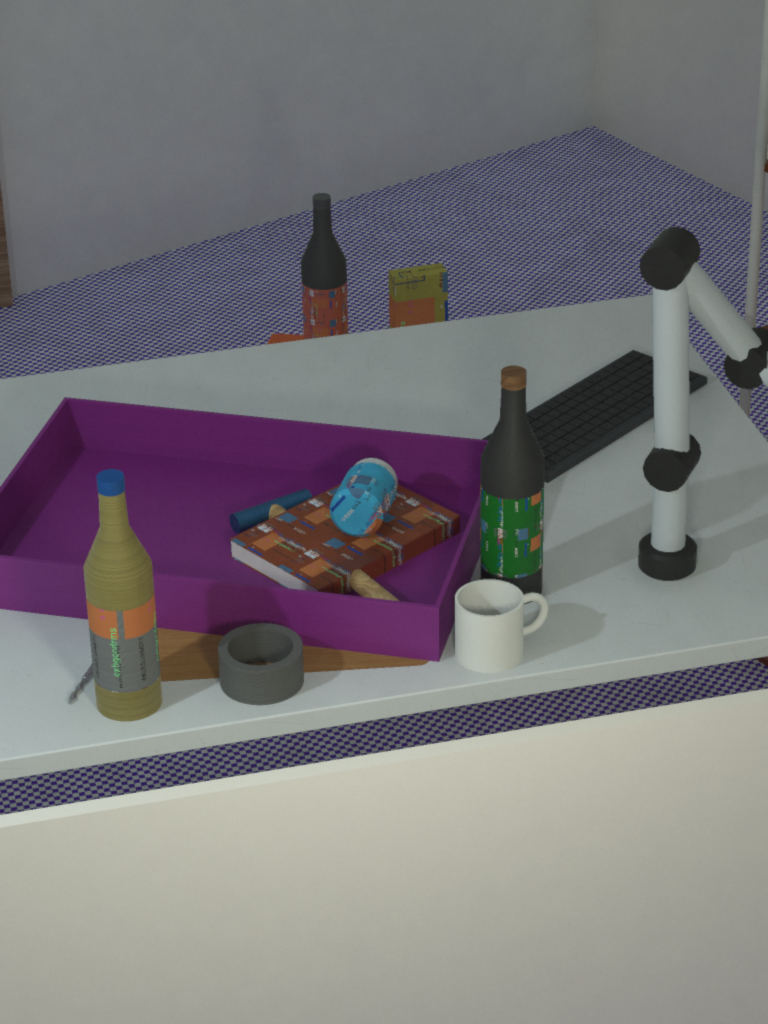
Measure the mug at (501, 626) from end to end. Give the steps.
Actual size: about 10.8 cm
Edge pixels: (501, 581), (501, 671)
Apparent size = 671 - 581 = 90 px
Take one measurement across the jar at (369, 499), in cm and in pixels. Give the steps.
Actual size: about 6.7 cm
Edge pixels: (340, 485), (388, 509)
Apparent size = sqrt((388 - 340)^2 + (509 - 485)^2) = 54 px
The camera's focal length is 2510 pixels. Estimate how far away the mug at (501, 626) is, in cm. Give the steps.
Depth = focal length * actual size / apparent size = 2510 * 10.8 / 90 = 301.2 cm
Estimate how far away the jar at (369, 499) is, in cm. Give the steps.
Depth = focal length * actual size / apparent size = 2510 * 6.7 / 54 = 311.4 cm
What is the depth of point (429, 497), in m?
3.268
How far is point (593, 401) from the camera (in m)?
3.453
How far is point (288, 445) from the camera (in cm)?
331.7
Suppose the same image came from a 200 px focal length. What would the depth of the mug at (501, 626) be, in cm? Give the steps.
Depth = focal length * actual size / apparent size = 200 * 10.8 / 90 = 24.0 cm
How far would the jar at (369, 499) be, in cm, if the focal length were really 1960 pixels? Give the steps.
Depth = focal length * actual size / apparent size = 1960 * 6.7 / 54 = 243.2 cm
